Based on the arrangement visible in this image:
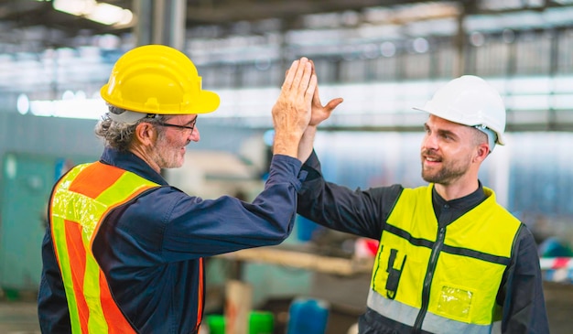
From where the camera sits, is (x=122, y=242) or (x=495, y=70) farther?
(x=495, y=70)

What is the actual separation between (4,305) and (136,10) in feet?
7.09

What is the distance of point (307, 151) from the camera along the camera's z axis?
7.86 ft

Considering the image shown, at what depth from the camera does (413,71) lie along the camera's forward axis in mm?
15695

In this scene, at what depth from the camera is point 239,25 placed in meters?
14.9

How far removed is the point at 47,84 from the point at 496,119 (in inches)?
129

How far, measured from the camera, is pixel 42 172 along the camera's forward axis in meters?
4.62

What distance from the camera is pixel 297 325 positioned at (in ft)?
22.5

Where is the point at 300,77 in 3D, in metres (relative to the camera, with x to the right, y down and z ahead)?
(0.04, -0.27, 2.07)

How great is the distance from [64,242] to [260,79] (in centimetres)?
1600

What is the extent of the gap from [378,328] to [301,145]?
698 millimetres

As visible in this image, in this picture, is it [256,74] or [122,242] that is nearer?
[122,242]

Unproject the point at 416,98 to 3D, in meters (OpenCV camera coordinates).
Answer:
(2.90, -1.54, 15.29)

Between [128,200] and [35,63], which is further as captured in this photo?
[35,63]

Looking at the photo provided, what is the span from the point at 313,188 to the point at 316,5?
433 inches

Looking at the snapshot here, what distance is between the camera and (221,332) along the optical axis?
25.3 feet

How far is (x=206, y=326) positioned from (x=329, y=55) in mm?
9821

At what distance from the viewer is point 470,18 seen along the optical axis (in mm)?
13250

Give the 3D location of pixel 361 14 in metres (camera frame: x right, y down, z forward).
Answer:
(1.48, -3.03, 13.55)

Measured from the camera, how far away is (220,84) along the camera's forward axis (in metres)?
18.7

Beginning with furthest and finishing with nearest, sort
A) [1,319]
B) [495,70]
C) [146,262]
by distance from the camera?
[495,70]
[1,319]
[146,262]

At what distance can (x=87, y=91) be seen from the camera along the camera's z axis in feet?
14.8

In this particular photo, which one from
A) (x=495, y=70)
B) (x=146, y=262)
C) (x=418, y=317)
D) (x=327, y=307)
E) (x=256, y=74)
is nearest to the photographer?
(x=146, y=262)
